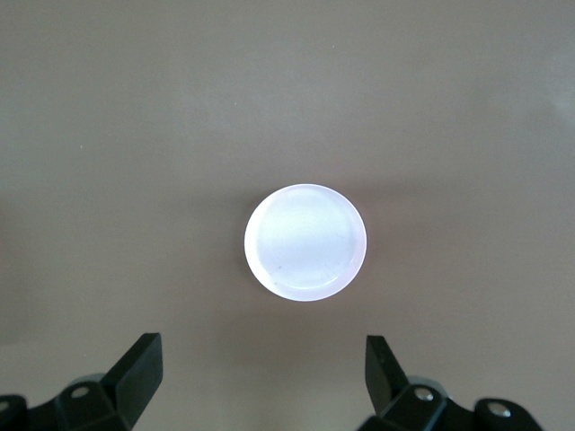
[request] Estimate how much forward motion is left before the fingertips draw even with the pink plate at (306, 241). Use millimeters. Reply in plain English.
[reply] Ignoring sideways offset, the pink plate at (306, 241) is ahead of the fingertips along the tool axis by 378 mm.
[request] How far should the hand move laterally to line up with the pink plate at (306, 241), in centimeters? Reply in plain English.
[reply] To line the gripper up with the pink plate at (306, 241), it needs to move 4.1 cm to the right.
